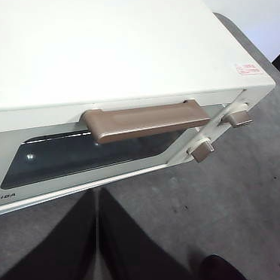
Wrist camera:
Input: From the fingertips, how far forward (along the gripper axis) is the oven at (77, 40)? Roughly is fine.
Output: For the fingertips to be even with the oven at (77, 40), the arm must advance 8 inches.
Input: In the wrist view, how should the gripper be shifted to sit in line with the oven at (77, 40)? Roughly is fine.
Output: For the TCP to aim directly at the oven at (77, 40), the required in-plane correction is 1 inch left and 1 inch up.
